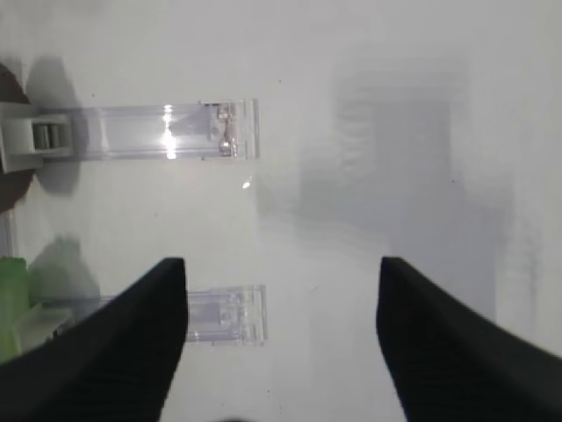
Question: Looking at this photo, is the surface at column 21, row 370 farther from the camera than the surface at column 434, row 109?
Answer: No.

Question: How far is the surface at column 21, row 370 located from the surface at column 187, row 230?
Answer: It's about 22.5 cm.

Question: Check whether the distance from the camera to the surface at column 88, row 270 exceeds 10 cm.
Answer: Yes.

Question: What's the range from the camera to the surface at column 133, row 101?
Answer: Estimated at 27.8 cm.

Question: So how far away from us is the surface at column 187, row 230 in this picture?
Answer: Looks like 28.9 cm.

